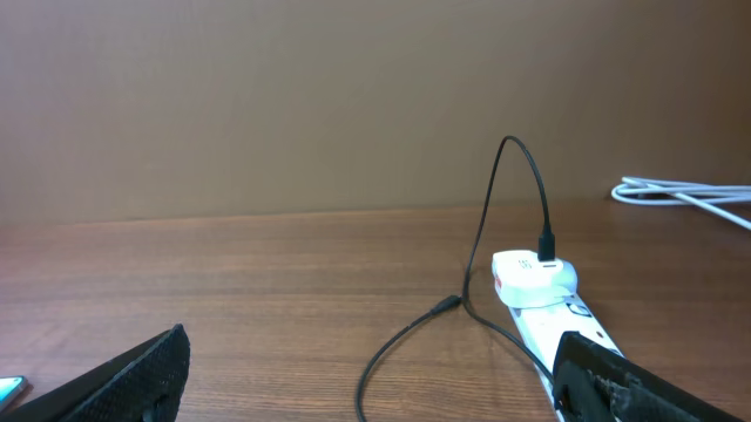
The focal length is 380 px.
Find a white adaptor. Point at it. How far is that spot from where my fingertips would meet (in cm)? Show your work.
Where the fingertips would meet: at (370, 349), depth ~ 9.5 cm
White adaptor: at (535, 285), depth ~ 33.1 cm
Forward = object depth - fingertip depth = 33.1 - 9.5 = 23.6 cm
Right of the fingertips ~ 14.3 cm
Down from the fingertips ~ 3.1 cm
Distance = sqrt(forward**2 + right**2 + down**2) = sqrt(23.6**2 + 14.3**2 + 3.1**2) = 27.8 cm
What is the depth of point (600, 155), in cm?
57.1
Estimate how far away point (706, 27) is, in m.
0.487
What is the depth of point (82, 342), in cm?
40.0
